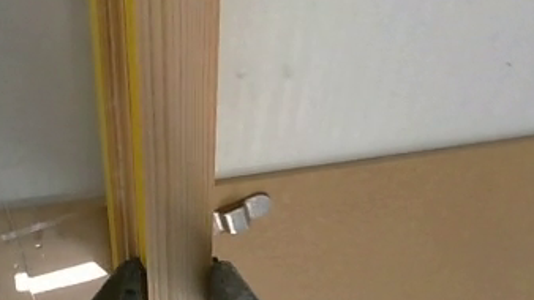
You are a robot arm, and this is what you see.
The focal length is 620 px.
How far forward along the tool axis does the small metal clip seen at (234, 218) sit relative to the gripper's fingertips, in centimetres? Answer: Looks like 2.1 cm.
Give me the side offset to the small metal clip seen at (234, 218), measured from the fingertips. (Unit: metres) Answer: 0.016 m right or so.
